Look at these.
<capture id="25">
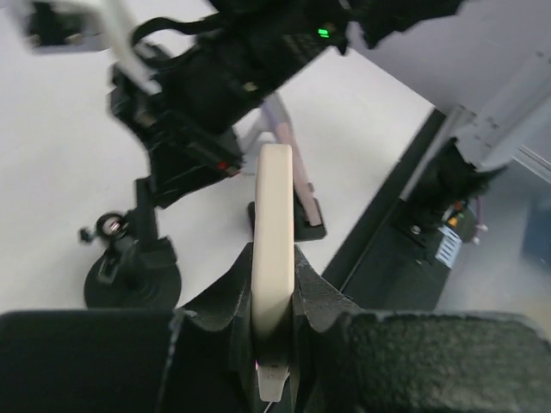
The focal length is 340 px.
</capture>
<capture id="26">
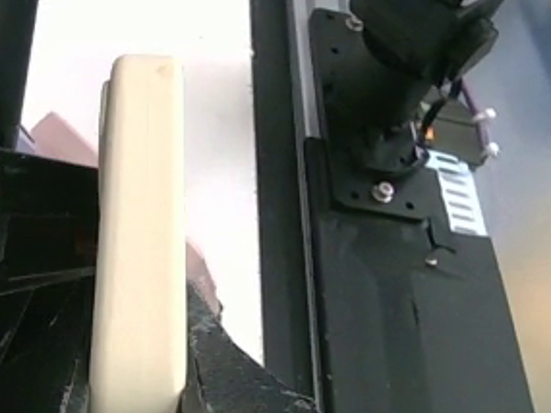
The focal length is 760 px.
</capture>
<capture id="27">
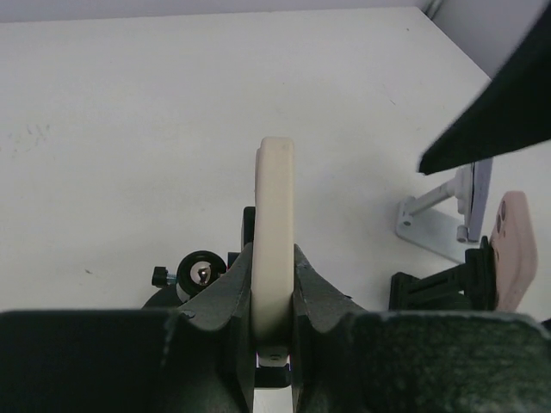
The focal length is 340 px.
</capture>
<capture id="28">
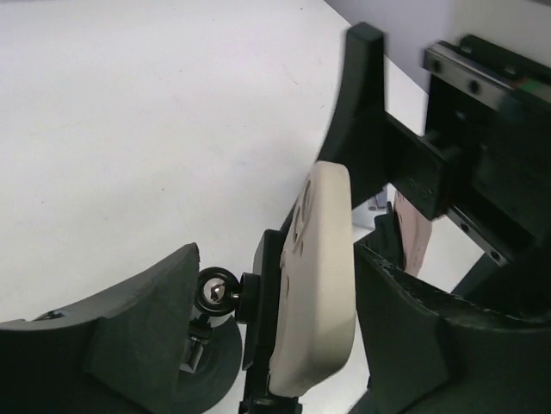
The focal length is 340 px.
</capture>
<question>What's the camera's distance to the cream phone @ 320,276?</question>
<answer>10.0 cm</answer>
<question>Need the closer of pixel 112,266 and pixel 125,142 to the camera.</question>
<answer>pixel 112,266</answer>
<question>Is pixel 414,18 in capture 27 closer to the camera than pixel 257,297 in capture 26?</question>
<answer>no</answer>
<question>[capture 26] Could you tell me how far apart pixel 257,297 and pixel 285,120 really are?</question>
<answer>15.6 cm</answer>
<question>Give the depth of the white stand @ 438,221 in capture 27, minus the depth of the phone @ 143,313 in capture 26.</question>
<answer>37.0 cm</answer>
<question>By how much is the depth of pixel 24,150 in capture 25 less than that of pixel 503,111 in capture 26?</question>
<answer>18.6 cm</answer>
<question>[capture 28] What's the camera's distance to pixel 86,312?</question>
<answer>7.6 cm</answer>
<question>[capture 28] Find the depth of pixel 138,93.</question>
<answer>46.8 cm</answer>
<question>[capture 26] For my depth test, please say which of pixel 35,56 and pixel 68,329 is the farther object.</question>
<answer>pixel 35,56</answer>
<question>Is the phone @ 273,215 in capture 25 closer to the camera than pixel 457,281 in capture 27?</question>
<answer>yes</answer>
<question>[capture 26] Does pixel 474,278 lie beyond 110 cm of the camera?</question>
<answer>no</answer>
